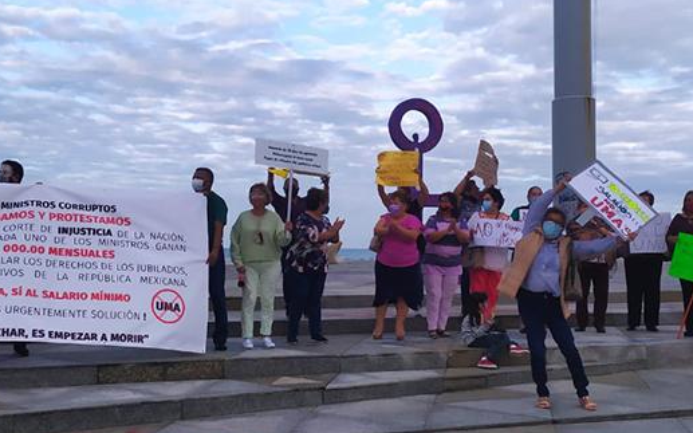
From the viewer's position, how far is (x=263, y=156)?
1077cm

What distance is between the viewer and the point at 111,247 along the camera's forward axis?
8687 millimetres

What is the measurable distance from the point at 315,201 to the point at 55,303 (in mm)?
3068

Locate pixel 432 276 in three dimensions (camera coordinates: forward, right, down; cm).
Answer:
(1044, 101, 71)

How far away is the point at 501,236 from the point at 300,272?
235 centimetres

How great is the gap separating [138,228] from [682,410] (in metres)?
5.36

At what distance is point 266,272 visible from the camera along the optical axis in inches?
370

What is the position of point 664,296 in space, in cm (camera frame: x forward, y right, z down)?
(1482, 527, 133)

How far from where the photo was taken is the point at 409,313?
11541 millimetres

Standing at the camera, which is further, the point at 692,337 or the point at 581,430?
the point at 692,337

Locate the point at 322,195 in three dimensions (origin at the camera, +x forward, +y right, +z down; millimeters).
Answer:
(9830, -269, -239)

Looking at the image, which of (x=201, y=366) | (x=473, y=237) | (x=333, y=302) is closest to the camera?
(x=201, y=366)

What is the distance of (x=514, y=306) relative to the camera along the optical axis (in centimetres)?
1290

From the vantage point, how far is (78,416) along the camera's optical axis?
6.92 meters

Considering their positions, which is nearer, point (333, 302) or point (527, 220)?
point (527, 220)

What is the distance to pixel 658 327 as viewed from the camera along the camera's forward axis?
39.2ft

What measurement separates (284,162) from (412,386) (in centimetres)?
366

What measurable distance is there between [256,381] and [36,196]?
2.78 metres

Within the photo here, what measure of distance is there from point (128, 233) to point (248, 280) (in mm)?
1370

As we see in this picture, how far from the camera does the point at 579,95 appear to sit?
522 inches

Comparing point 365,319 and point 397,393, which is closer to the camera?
point 397,393

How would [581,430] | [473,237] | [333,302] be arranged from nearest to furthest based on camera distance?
1. [581,430]
2. [473,237]
3. [333,302]

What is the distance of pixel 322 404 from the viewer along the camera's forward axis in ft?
26.3
